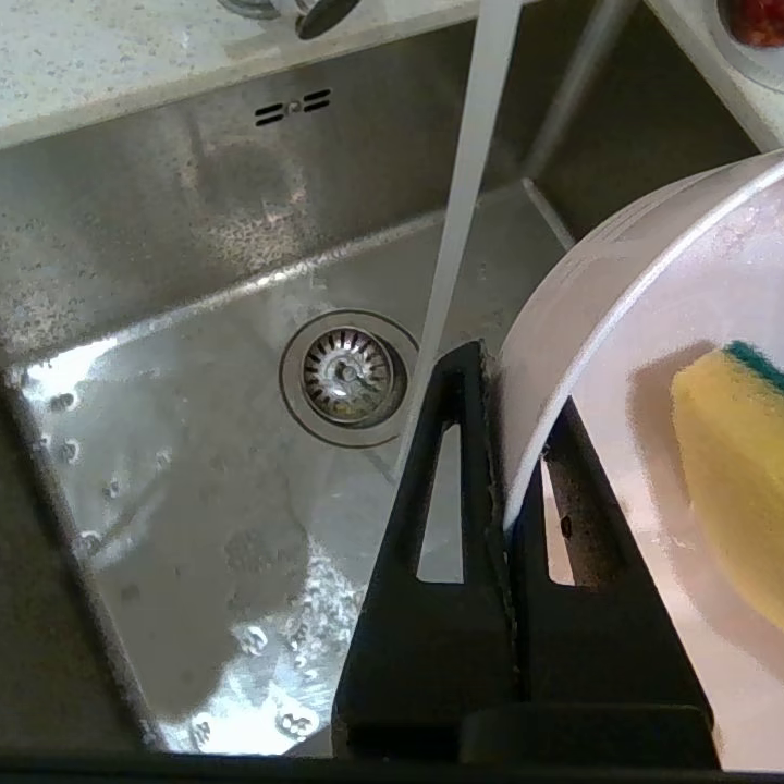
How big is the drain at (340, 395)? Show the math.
True size: about 11.3 cm
Opposite edges: (332, 442), (357, 310)
Size in pixels = sqrt((357 - 332)^2 + (442 - 310)^2) = 134 px
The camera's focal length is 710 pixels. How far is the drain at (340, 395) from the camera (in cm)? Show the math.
Distance from the camera = focal length * true size / size in pixels = 710 * 11.3 / 134 = 59.9 cm
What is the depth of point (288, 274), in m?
0.580
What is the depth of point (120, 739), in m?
0.414
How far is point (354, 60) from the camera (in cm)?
42.0
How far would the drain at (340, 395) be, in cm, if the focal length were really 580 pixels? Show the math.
Distance from the camera = focal length * true size / size in pixels = 580 * 11.3 / 134 = 48.9 cm
